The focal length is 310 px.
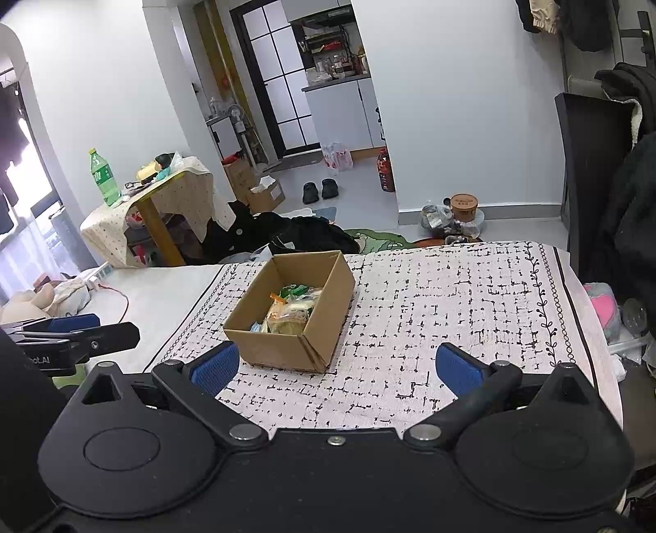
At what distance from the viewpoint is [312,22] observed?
6.973 ft

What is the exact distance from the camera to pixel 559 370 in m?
0.071

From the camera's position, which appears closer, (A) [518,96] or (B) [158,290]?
(B) [158,290]

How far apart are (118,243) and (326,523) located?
1.108 meters

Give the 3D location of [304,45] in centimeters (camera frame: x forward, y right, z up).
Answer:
(244.9, -32.2, 223.2)

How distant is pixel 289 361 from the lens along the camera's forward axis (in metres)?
0.448

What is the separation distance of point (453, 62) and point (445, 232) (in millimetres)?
806

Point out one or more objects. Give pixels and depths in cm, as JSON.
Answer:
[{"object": "green bottle", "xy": [103, 176], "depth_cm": 87.0}]

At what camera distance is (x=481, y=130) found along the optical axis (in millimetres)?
1212

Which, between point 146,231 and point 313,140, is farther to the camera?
point 313,140

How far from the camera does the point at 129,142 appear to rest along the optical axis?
1.538m

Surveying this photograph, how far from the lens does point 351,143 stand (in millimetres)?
2606

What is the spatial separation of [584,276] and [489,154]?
3.628 ft

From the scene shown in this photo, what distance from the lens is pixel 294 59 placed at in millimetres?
2609

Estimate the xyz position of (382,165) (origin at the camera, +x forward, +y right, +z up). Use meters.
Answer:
(1.844, 0.293, 0.656)

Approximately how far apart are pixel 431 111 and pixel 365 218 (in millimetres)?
744

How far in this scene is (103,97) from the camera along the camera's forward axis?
4.225 ft

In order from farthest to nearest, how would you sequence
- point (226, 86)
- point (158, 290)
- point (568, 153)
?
point (226, 86) > point (158, 290) > point (568, 153)
